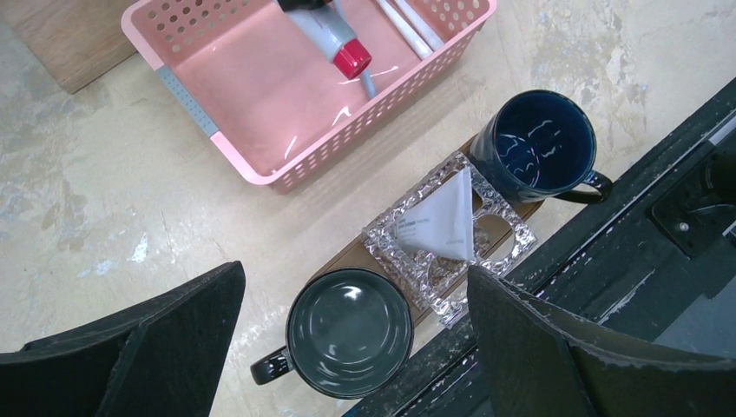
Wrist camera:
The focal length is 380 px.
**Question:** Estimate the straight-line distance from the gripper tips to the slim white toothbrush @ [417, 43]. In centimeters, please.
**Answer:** 35.8cm.

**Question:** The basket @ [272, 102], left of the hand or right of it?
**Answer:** Left.

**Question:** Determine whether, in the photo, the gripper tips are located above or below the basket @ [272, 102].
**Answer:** Below.

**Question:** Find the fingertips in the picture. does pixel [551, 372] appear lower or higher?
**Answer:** Lower.

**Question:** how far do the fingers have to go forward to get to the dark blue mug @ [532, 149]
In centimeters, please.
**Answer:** 22.0cm.

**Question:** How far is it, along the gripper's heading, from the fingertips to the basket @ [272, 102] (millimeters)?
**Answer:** 282mm.

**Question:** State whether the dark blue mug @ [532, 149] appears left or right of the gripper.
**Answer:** Right.

